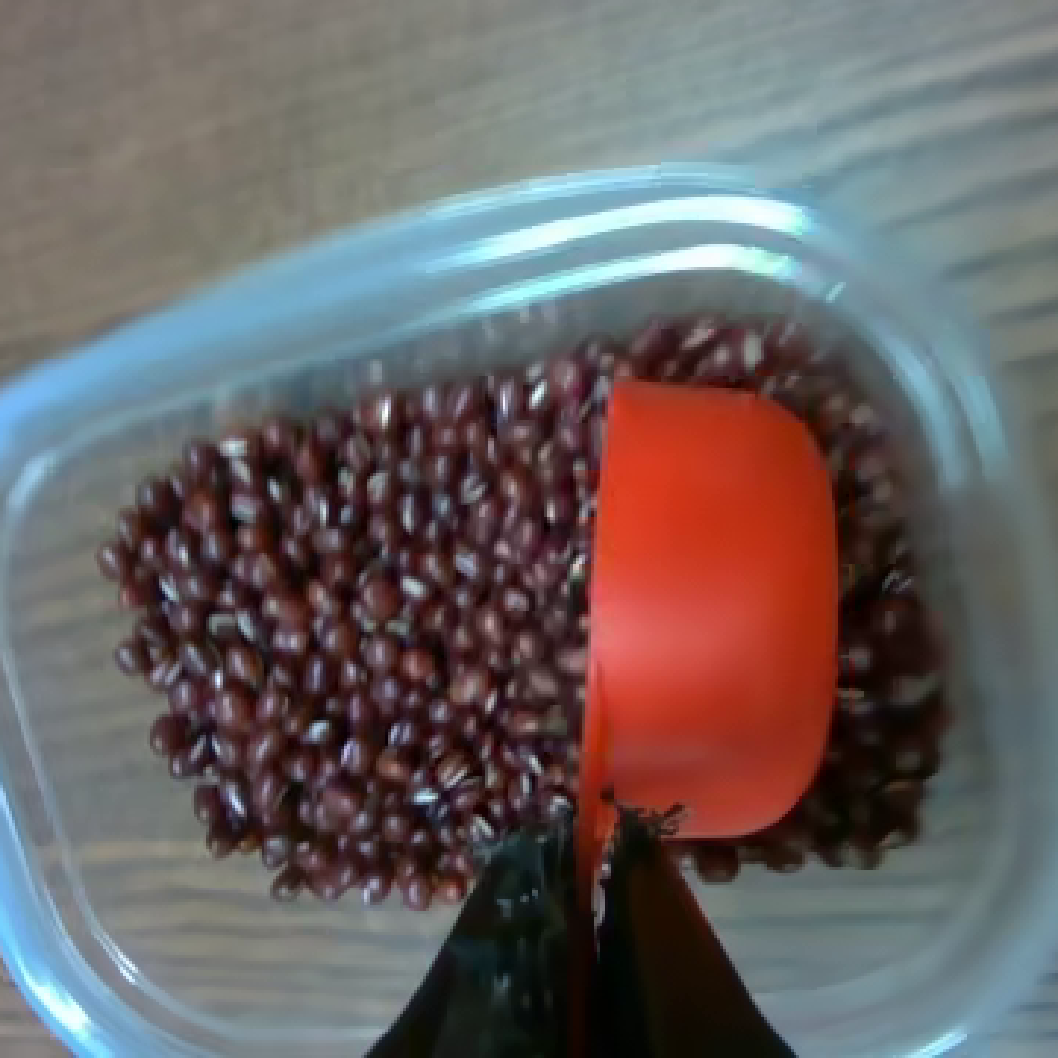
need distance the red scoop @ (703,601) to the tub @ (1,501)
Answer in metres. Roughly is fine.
around 0.19 metres
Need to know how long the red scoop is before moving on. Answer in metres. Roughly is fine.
around 0.06 metres
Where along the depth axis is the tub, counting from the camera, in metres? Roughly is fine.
around 0.22 metres
